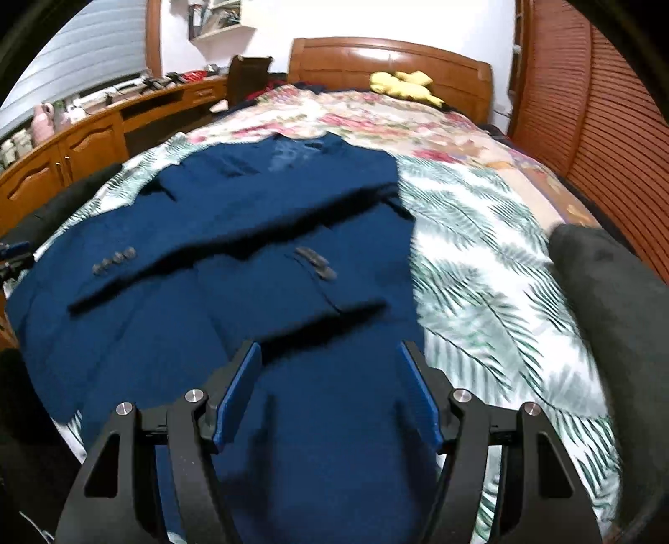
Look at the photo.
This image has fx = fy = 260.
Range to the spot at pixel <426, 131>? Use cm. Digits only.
77.6

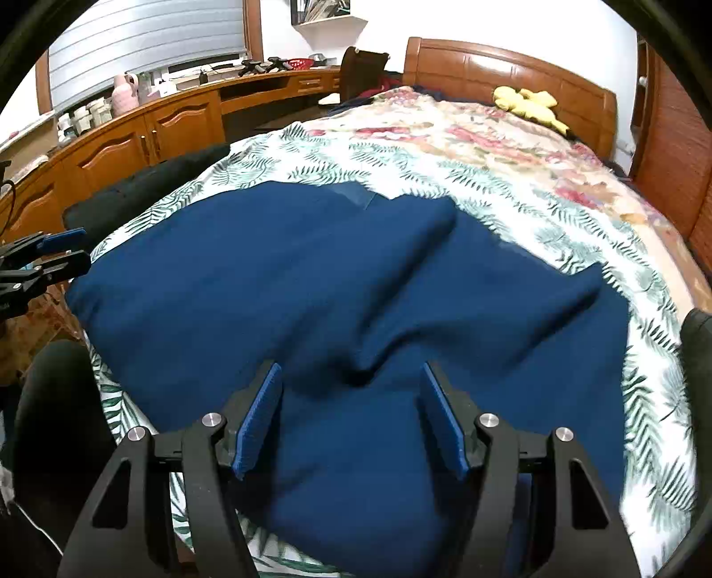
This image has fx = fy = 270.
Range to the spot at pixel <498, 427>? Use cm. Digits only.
6.8

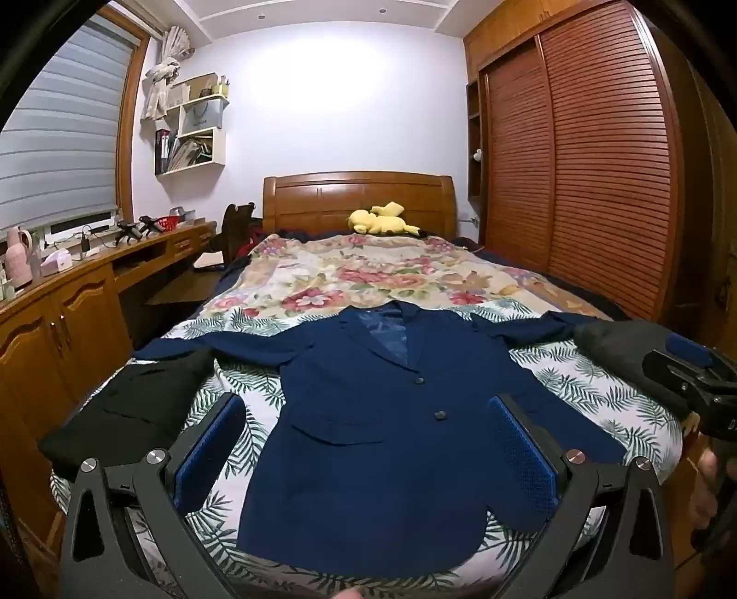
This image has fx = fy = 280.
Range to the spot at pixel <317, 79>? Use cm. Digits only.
162.3

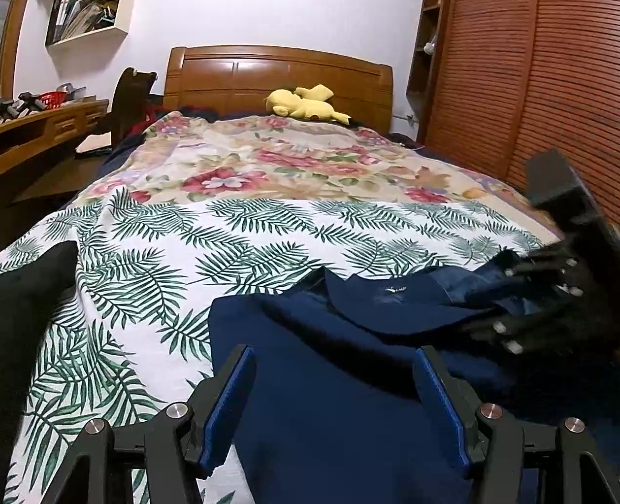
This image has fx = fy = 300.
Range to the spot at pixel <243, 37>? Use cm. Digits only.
147.8

